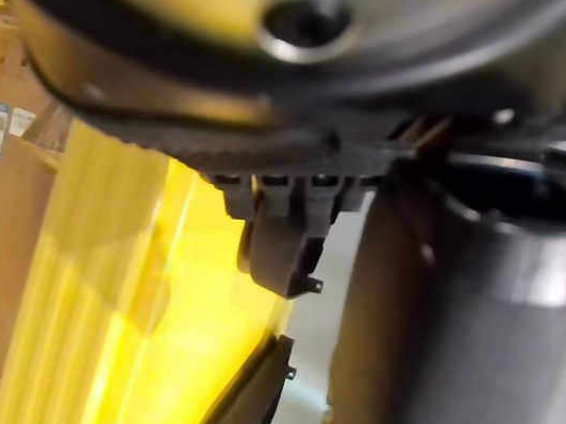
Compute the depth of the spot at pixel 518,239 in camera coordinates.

About 4.1 centimeters.

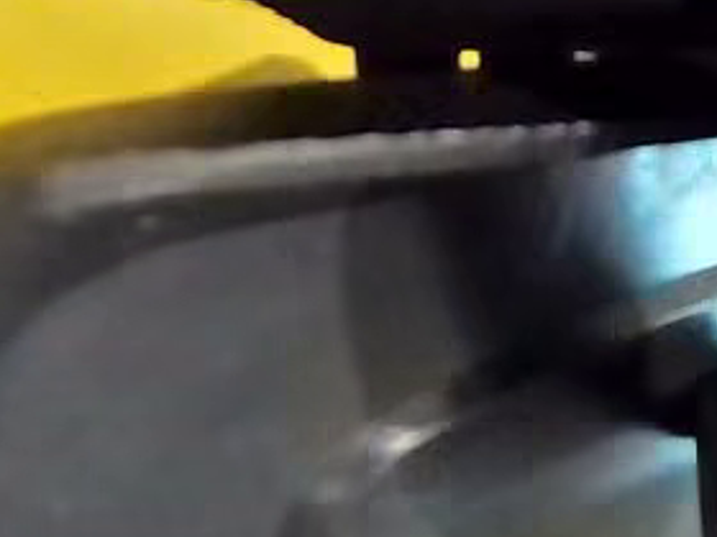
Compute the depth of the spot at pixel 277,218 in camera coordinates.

About 6.8 centimeters.

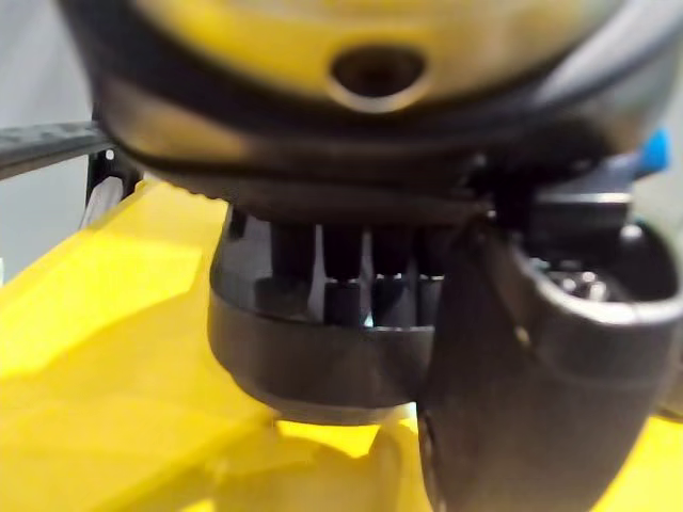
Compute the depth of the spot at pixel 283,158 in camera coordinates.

About 4.7 centimeters.

